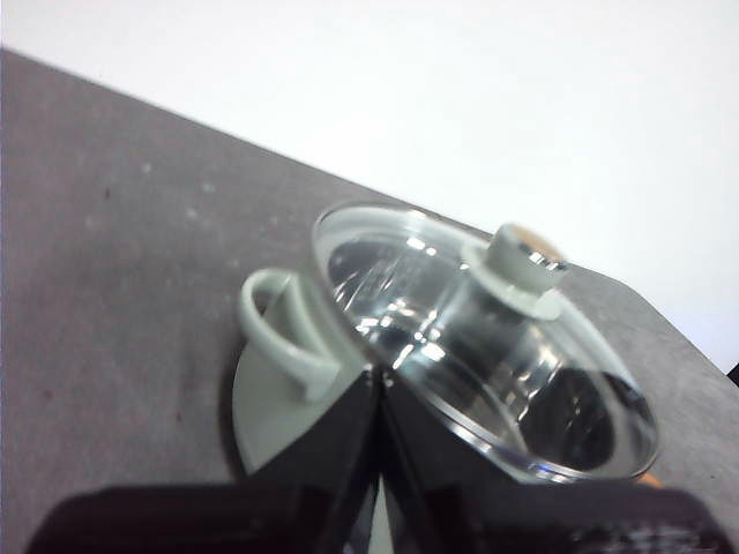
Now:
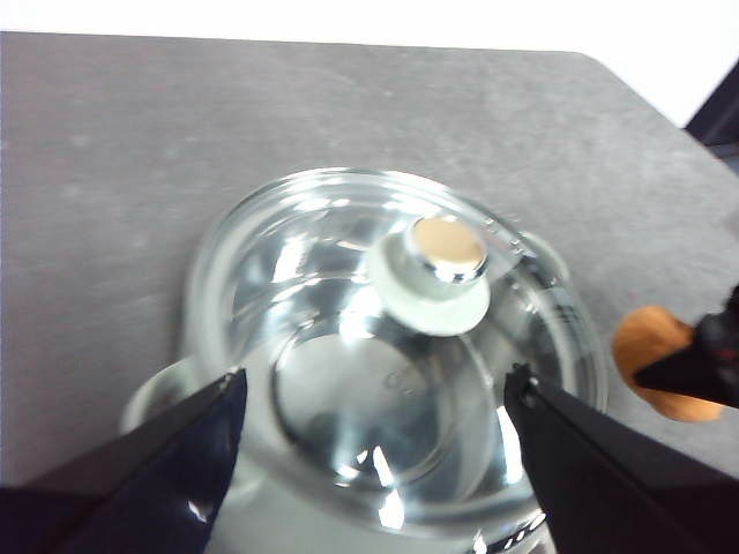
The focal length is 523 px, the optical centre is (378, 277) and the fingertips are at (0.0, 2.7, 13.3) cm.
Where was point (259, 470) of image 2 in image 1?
[349, 352]
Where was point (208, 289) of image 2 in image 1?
[325, 239]
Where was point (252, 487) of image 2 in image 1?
[335, 367]
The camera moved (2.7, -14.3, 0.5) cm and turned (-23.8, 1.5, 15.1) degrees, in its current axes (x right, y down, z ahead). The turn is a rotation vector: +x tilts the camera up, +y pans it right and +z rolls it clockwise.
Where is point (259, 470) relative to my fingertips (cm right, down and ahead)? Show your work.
Same point in image 1: (349, 352)
Lens distortion: small
With the camera's turn undone = (349, 352) rotated by (23.8, -1.5, -15.1) degrees = (326, 140)
Disparity in y = 140 - 470 = -330 px
Pixels from centre = 140 - 277 = -137 px
Depth = (focal length × move down - pixels from centre × move ahead) / disparity = (523 × (-14.3) - (-137) × 0.5) / (-330) = (-7478.9 - (-68.5)) / (-330) = -7410.4 / (-330) = 22.5 cm
Right of the camera = (x - centre x) × depth / focal length = (259 - 378) × 22.5 / 523 = -5.1 cm
Down from the camera = (y - centre y) × depth / focal length = (470 - 277) × 22.5 / 523 = 8.3 cm
From the fingertips = (right, down, depth) - fingertips = (-5.1, 8.3, 22.5) - (0.0, 2.7, 13.3) = (-5.1, 5.6, 9.2) cm
Would closing now pinch that exact spot? no
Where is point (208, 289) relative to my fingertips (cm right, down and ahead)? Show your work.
Same point in image 1: (325, 239)
Lens distortion: small
With the camera's turn undone = (325, 239) rotated by (23.8, -1.5, -15.1) degrees = (263, 22)
Disparity in y = 22 - 289 = -267 px
Pixels from centre = 22 - 277 = -255 px
Depth = (focal length × move down - pixels from centre × move ahead) / disparity = (523 × (-14.3) - (-255) × 0.5) / (-267) = (-7478.9 - (-127.5)) / (-267) = -7351.4 / (-267) = 27.5 cm
Right of the camera = (x - centre x) × depth / focal length = (208 - 378) × 27.5 / 523 = -8.9 cm
Down from the camera = (y - centre y) × depth / focal length = (289 - 277) × 27.5 / 523 = 0.6 cm
From the fingertips = (right, down, depth) - fingertips = (-8.9, 0.6, 27.5) - (0.0, 2.7, 13.3) = (-8.9, -2.1, 14.2) cm
Would closing now pinch that exact spot? no
